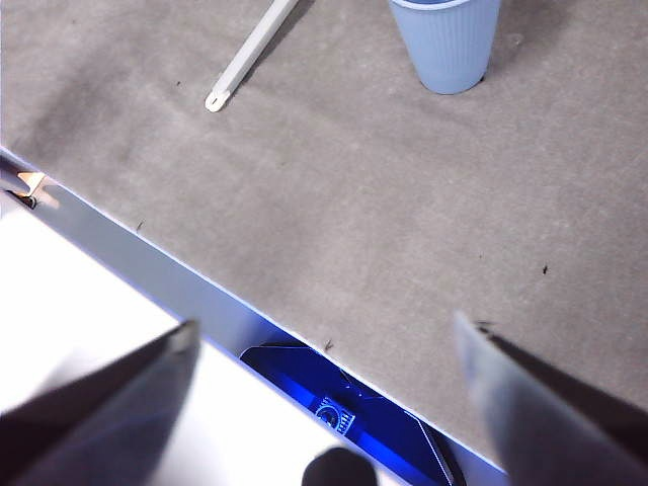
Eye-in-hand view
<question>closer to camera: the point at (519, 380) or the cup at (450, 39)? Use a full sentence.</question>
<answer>Comparing how far the point at (519, 380) and the cup at (450, 39) are from the camera, the nearer is the point at (519, 380).</answer>
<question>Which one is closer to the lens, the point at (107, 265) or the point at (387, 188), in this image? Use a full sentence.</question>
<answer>From the camera's viewpoint, the closer of the point at (107, 265) and the point at (387, 188) is the point at (387, 188).</answer>
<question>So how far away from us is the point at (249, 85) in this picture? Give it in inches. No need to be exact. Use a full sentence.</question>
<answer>The distance from the camera to the point at (249, 85) comes out to 18 in.</answer>
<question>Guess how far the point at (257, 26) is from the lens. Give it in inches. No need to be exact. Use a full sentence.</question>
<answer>The camera is separated from the point at (257, 26) by 18 in.</answer>
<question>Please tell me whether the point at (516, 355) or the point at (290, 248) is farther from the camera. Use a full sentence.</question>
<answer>Between the point at (516, 355) and the point at (290, 248), the object deeper in the scene is the point at (290, 248).</answer>
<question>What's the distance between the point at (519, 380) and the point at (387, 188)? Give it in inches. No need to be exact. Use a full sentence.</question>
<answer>The distance from the point at (519, 380) to the point at (387, 188) is 11 in.</answer>
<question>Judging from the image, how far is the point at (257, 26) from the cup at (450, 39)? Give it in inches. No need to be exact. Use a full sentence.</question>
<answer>The real-world distance between the point at (257, 26) and the cup at (450, 39) is approximately 9 in.</answer>
